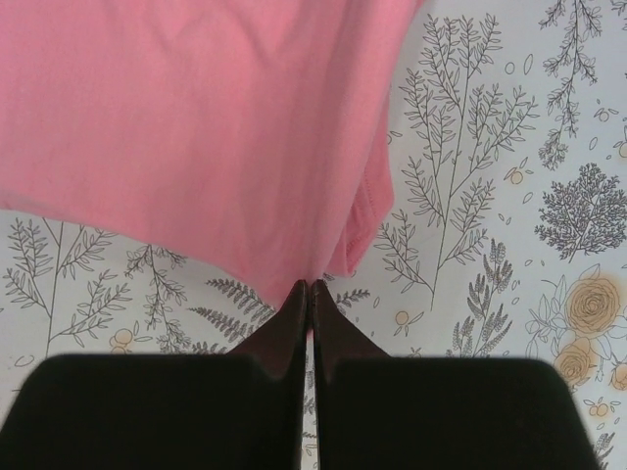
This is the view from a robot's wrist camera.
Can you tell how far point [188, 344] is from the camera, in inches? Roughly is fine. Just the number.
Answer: 9
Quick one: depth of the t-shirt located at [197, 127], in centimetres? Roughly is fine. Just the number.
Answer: 18
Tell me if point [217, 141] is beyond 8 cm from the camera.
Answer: yes
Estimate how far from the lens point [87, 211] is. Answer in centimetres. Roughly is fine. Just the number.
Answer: 18
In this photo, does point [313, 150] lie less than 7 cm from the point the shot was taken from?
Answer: no
